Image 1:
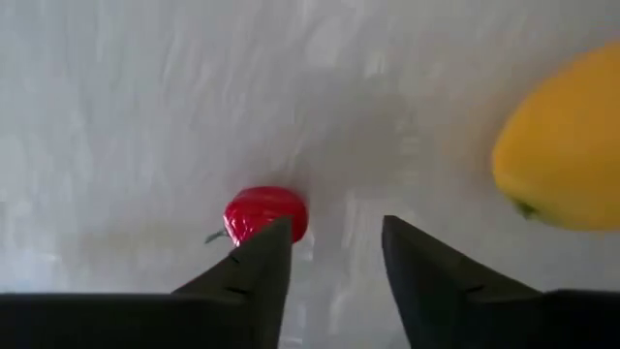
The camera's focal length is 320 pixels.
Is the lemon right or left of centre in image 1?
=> right
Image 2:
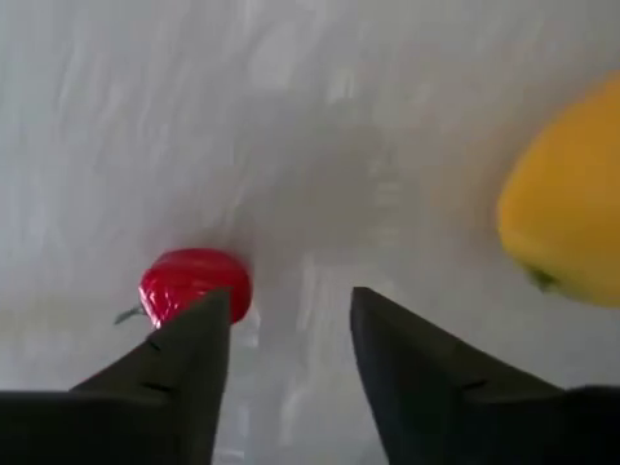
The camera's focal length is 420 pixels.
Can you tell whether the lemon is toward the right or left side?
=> right
